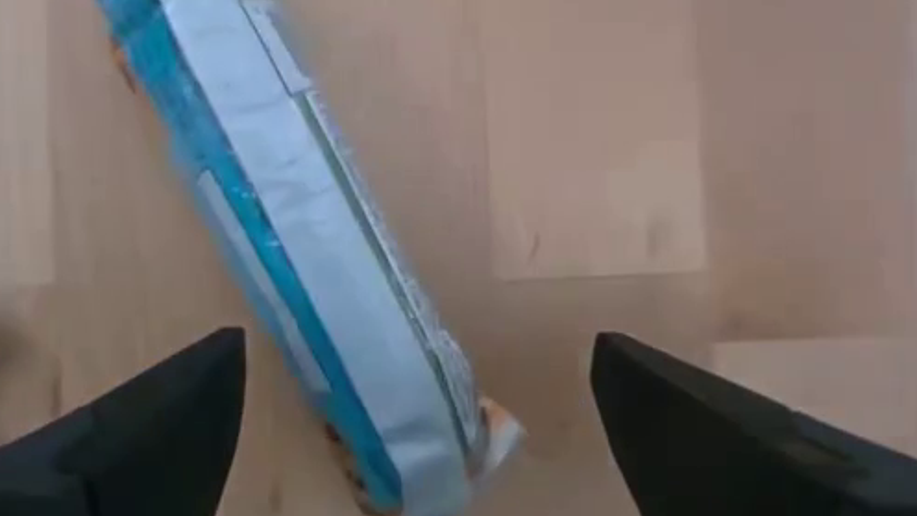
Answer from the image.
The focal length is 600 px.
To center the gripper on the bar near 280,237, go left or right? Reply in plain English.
To center on the bar near 280,237, the arm must translate left.
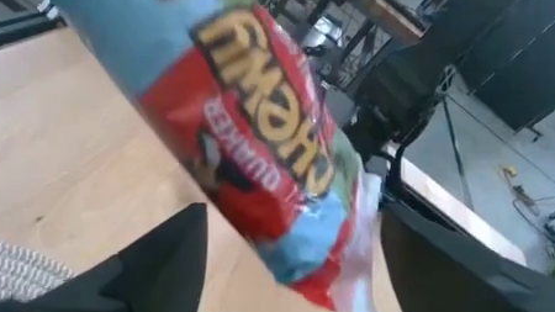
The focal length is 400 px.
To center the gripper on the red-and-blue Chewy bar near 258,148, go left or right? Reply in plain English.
To center on the red-and-blue Chewy bar near 258,148, the arm must translate left.
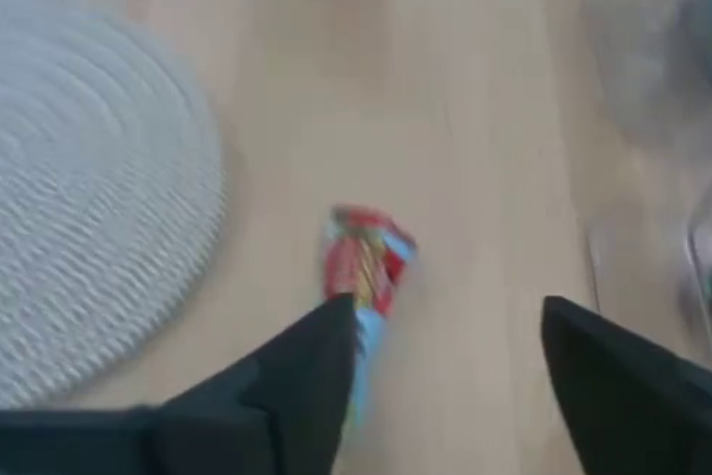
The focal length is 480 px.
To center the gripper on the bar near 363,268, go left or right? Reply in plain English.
To center on the bar near 363,268, the arm must translate left.
